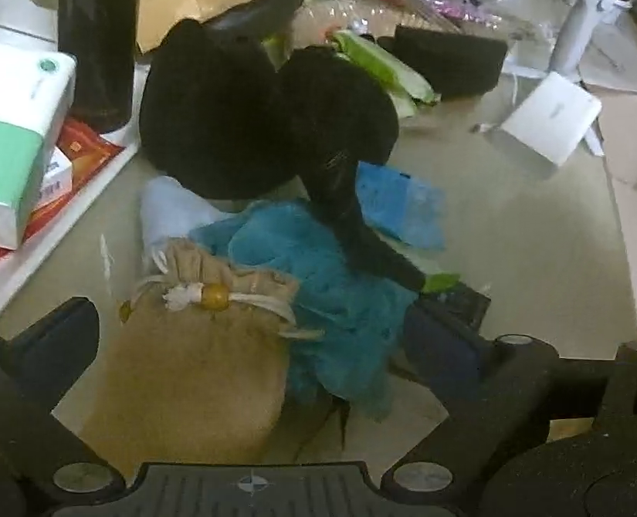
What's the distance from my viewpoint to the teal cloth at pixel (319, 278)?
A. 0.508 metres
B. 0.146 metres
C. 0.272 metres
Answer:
C. 0.272 metres
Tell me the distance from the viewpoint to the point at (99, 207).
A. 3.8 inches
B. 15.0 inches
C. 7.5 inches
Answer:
B. 15.0 inches
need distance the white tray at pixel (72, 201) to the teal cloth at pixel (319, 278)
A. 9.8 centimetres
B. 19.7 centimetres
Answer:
B. 19.7 centimetres
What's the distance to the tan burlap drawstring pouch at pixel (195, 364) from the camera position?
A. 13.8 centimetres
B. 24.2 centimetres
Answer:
B. 24.2 centimetres
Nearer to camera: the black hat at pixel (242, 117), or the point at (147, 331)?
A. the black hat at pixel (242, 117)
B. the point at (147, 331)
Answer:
B. the point at (147, 331)
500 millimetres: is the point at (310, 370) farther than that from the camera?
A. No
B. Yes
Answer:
A. No
